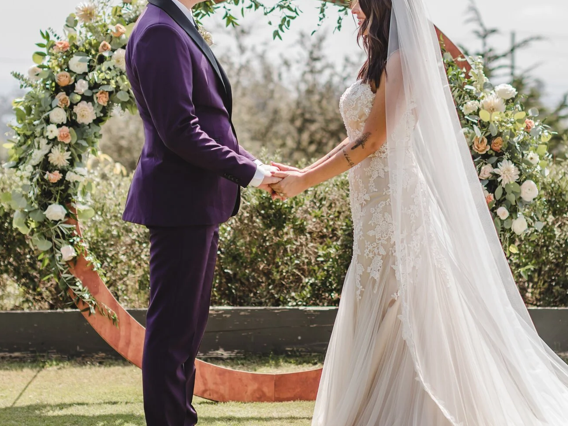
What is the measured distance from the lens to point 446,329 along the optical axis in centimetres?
371

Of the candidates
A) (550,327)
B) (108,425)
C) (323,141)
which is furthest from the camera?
(323,141)

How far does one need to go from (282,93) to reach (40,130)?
59.3 ft

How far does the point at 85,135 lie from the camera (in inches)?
216

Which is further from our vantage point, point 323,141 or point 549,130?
point 323,141

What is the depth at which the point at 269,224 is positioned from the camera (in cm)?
689

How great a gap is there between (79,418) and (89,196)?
5.69ft

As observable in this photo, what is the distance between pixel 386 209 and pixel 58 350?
353 cm

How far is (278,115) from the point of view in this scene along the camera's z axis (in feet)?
76.3

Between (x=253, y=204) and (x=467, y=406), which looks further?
(x=253, y=204)

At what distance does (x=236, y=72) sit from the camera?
22909mm

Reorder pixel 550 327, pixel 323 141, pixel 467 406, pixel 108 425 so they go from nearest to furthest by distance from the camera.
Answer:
pixel 467 406, pixel 108 425, pixel 550 327, pixel 323 141

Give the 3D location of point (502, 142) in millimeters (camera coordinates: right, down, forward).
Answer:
(1409, -454, 5346)

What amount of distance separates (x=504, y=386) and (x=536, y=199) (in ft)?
7.86

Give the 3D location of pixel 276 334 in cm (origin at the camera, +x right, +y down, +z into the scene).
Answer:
(-5, 92, 647)

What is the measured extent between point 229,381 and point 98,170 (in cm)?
297

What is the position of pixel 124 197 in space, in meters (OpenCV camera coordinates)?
(-1.38, -0.14, 7.33)

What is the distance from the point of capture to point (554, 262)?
22.4 feet

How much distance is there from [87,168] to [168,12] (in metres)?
2.67

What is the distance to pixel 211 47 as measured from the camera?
14.1ft

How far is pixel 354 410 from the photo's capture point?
3.87 metres

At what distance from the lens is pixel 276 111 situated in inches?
914
